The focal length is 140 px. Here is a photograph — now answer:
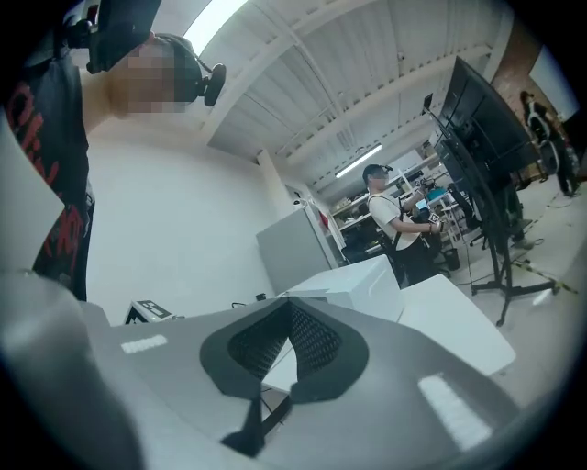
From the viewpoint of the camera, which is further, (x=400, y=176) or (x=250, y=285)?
(x=400, y=176)

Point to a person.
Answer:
(393, 229)

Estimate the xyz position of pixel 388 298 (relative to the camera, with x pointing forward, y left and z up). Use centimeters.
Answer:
(42.1, -35.7, -25.0)

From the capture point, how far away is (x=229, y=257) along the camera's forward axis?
3.427 feet

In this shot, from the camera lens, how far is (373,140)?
9.430ft

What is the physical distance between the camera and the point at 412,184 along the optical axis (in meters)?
2.800

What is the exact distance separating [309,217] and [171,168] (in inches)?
49.99

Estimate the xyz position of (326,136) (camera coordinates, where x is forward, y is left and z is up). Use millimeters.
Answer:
(2100, -611, 1664)

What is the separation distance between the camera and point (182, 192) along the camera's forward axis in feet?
3.074

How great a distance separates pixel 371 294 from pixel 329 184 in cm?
419.7

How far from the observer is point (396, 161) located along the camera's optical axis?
10.869ft

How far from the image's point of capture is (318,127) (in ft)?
6.697

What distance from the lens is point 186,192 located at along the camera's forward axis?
3.190ft

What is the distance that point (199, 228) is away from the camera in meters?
0.949

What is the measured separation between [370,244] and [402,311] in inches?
107.23

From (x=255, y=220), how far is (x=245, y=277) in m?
0.648

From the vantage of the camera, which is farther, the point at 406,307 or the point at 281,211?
the point at 281,211

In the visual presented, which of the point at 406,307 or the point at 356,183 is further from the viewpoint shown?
the point at 356,183
